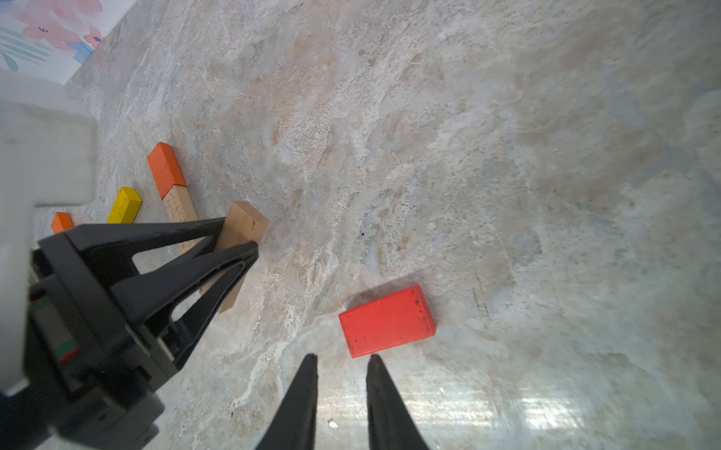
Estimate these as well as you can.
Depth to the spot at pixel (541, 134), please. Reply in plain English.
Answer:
The distance between the lens and the spot at pixel (541, 134) is 15.2 centimeters.
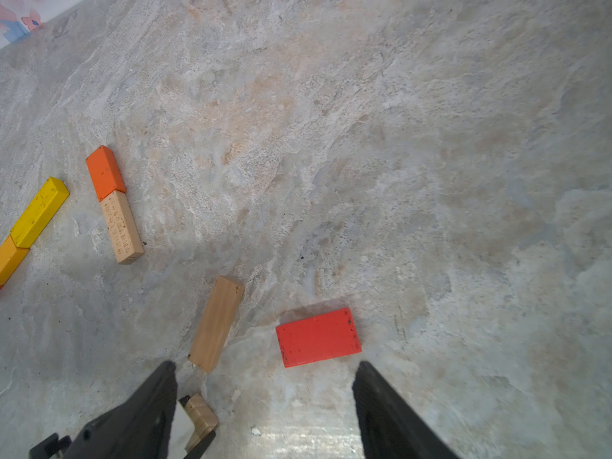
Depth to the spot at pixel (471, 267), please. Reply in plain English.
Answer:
The distance between the lens and the spot at pixel (471, 267) is 20.9 centimeters.
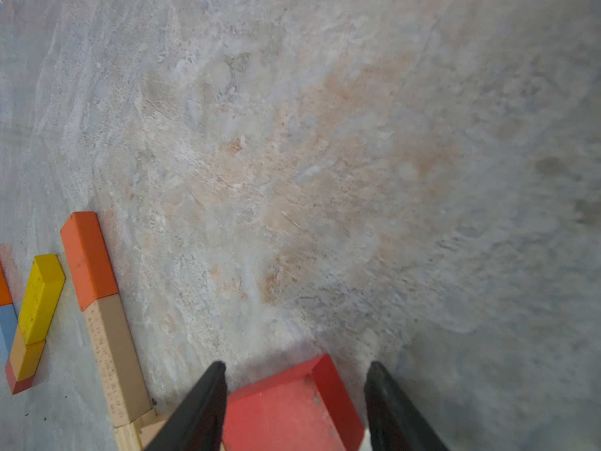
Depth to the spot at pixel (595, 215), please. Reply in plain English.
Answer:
The distance between the lens and the spot at pixel (595, 215) is 6.7 centimeters.
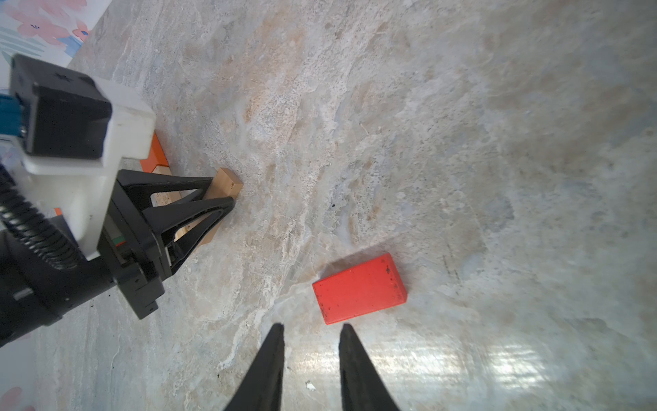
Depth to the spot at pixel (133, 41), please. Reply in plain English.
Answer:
The distance between the lens and the spot at pixel (133, 41) is 33.1 centimeters.
